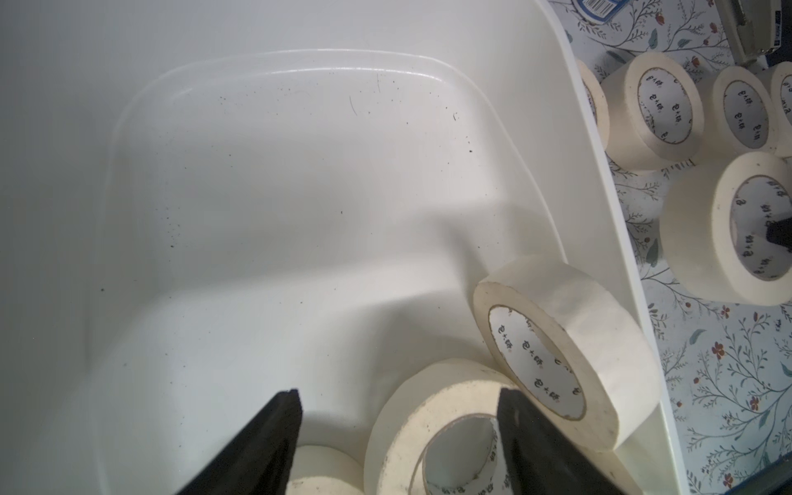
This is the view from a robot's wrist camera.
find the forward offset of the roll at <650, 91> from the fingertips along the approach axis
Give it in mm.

303 mm along the approach axis.

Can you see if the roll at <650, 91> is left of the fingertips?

no

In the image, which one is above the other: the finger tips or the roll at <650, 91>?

The roll at <650, 91> appears above the finger tips in the image.

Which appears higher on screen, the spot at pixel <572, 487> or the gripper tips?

The gripper tips are higher in the picture.

